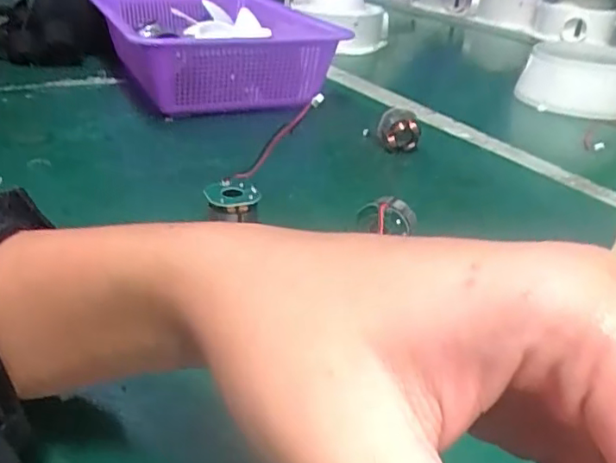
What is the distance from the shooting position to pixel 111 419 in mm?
209

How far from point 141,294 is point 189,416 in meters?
0.092

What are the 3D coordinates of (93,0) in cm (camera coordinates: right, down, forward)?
(-23.4, -25.2, 63.9)

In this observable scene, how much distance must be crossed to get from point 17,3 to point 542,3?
2.334 ft

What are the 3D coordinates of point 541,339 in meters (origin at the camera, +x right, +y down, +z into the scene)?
(0.035, 0.016, 0.089)

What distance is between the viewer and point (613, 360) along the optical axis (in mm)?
85

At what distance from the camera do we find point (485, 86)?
1.131 metres

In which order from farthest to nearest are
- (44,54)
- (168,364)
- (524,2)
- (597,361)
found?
(524,2)
(44,54)
(168,364)
(597,361)

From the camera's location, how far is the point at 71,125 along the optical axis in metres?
0.474

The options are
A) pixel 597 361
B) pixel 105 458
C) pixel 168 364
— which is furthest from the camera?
pixel 105 458

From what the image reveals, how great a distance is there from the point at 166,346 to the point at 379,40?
0.735m

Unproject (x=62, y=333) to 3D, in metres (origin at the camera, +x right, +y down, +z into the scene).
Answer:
(-0.067, 0.028, 0.156)

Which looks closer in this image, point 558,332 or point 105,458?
point 558,332

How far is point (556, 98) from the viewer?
1.944 feet

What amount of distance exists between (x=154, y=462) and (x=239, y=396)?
0.111 metres

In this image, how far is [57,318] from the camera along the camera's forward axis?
6.12 inches

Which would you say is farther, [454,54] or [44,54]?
[454,54]

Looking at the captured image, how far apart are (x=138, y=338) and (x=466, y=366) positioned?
3.44 inches

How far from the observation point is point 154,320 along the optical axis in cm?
14.0

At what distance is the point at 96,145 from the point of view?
0.462 meters

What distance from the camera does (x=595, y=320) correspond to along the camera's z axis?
86 millimetres

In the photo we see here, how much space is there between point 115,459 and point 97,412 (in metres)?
0.022

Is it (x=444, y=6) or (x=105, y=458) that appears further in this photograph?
(x=444, y=6)
